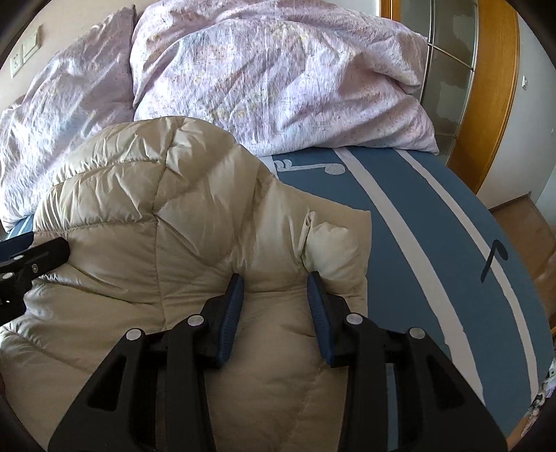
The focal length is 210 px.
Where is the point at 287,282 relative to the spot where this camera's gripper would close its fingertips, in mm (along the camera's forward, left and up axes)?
(-23, -5, 7)

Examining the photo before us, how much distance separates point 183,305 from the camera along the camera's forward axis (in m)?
0.096

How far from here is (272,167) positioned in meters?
0.264

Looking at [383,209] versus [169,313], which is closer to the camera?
[169,313]

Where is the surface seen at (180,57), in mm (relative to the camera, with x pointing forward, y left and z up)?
(188, 121, 212)

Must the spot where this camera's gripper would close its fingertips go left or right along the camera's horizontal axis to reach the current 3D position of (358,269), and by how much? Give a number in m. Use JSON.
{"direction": "right", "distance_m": 0.038}

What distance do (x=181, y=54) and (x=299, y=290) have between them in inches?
11.51

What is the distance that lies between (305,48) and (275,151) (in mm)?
144

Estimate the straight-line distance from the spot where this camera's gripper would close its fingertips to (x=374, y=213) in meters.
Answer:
0.136

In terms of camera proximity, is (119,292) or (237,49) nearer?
(119,292)

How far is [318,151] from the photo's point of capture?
11.74 inches

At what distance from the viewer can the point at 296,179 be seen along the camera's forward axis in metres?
0.247

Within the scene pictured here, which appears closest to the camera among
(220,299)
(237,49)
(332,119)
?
(220,299)

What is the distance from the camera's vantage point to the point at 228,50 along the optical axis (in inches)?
7.35

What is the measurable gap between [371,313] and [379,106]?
10.48 inches

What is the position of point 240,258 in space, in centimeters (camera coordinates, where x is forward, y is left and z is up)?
(10.3, 1.8, -1.7)

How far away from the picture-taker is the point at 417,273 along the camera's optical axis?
6.06 inches

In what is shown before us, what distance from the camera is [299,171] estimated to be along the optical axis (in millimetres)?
259

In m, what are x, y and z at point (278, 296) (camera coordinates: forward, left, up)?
(0.105, -0.001, -0.036)

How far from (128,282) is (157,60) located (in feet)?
0.905

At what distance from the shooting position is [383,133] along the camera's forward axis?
0.912 feet

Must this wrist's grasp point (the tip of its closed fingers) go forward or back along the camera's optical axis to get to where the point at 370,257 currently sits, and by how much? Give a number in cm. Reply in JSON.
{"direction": "forward", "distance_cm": 4.2}

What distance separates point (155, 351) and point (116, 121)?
0.351 metres

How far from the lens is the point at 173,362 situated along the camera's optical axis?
0.160 ft

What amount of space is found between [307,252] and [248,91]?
21.3 centimetres

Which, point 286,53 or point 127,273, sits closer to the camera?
point 127,273

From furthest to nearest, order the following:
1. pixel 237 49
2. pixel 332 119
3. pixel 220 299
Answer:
1. pixel 332 119
2. pixel 237 49
3. pixel 220 299
